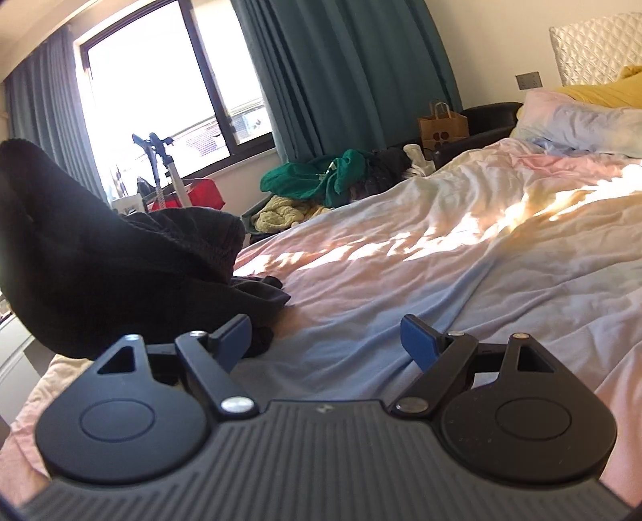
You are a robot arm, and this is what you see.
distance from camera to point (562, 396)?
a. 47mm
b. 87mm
a.

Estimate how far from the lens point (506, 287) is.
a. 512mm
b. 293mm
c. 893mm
b.

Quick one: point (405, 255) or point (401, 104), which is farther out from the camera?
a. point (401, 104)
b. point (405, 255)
a.

